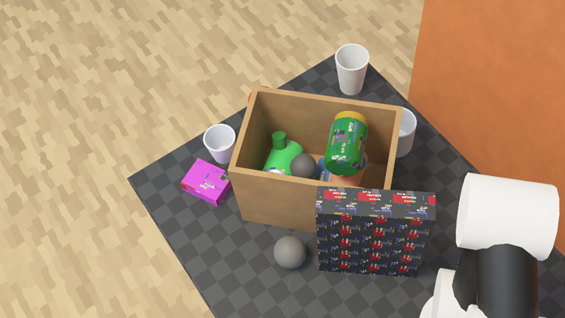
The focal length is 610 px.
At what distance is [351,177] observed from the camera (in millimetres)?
1224

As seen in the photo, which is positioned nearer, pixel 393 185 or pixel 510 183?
pixel 510 183

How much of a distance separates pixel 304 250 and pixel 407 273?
0.687ft

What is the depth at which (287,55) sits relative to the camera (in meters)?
2.384

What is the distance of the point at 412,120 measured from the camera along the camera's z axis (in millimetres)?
1342

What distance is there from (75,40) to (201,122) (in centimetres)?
69.7

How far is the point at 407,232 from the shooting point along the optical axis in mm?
1047

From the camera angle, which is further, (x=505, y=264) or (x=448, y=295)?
(x=448, y=295)

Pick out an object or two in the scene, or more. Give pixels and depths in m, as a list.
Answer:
- ball (303, 166): 1.239 m
- cup (351, 60): 1.452 m
- box (207, 182): 1.347 m
- cylinder (279, 140): 1.293 m

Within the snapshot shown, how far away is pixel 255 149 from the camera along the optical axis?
4.237ft

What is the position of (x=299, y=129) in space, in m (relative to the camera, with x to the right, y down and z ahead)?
(0.037, -0.064, 1.316)

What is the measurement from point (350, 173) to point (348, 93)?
13.94 inches

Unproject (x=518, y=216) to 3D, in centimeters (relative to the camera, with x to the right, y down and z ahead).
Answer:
(31.5, 7.6, 81.6)

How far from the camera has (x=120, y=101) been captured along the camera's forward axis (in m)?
2.332

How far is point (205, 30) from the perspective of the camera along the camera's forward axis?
2.482 metres

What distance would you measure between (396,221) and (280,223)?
34.7cm

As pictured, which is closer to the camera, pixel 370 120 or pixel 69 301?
pixel 370 120

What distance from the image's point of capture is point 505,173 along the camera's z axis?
1756 mm
